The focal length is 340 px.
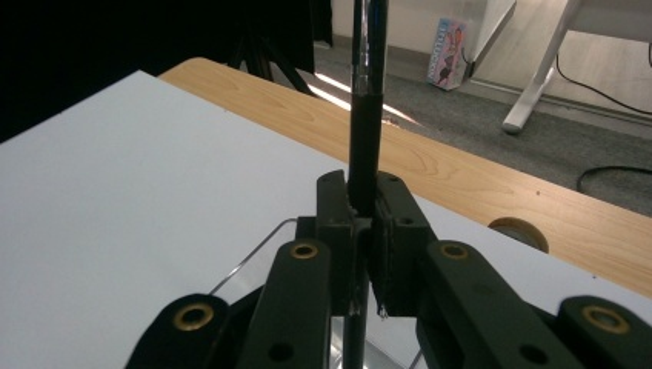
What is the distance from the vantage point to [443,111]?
1410mm

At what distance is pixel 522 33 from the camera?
5.802ft

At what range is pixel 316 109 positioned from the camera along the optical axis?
17.35 inches

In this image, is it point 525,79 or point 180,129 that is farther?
point 525,79

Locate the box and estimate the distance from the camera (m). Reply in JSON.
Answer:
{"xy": [254, 257], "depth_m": 0.277}

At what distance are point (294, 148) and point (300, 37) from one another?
1.264 metres

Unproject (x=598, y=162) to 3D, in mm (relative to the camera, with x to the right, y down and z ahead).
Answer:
(957, -77, 1160)

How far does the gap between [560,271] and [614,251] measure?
6.9 centimetres

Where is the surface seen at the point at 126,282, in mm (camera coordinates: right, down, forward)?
(-162, 80, 271)

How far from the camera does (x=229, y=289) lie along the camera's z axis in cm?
25.9

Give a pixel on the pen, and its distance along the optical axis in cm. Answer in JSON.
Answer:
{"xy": [365, 145], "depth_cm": 8.7}

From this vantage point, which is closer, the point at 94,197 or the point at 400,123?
the point at 94,197

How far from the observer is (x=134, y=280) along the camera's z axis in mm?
271

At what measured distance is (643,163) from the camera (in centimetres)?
114.3

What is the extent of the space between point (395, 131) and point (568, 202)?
0.608ft

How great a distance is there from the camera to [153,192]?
335mm

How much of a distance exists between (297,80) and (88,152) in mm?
1187

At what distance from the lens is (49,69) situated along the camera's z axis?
0.798 metres

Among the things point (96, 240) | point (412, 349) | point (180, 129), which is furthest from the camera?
point (180, 129)
